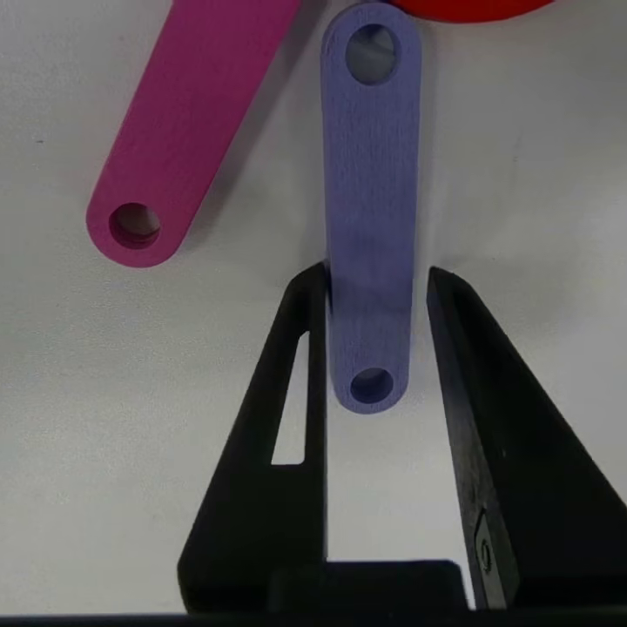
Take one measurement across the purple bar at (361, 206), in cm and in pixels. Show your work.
Physical size ≈ 1.7 cm
Opposite edges: (326, 206), (417, 206)
Apparent size = 417 − 326 = 91 px
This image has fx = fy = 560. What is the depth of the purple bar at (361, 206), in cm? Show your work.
Depth = focal length × physical size / apparent size = 560 × 1.7 / 91 = 10.5 cm
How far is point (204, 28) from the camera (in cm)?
9.1
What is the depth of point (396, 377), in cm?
12.4
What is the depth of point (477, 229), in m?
0.119
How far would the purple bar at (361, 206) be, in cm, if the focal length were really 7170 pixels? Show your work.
Depth = focal length × physical size / apparent size = 7170 × 1.7 / 91 = 133.9 cm
